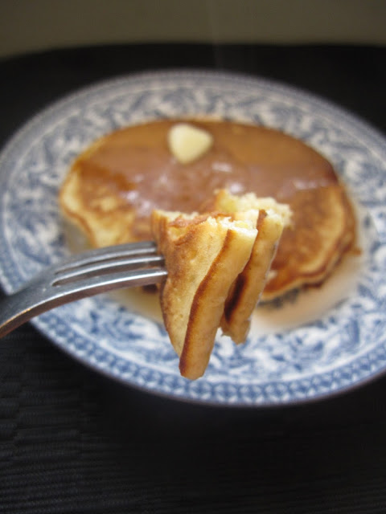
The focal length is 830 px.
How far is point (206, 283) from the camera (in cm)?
26.9
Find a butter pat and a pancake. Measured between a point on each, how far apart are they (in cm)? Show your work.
Butter pat: at (188, 142), depth ≈ 39.0 cm
Pancake: at (187, 187), depth ≈ 36.7 cm
Offset in the image plane ≈ 2.3 cm
Depth offset = 39.0 − 36.7 = 2.3 cm
Straight-line distance = √(offset in the image plane² + depth offset²) = √(2.3² + 2.3²) = 3.3 cm
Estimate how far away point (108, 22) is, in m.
0.47
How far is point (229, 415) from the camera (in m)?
0.32
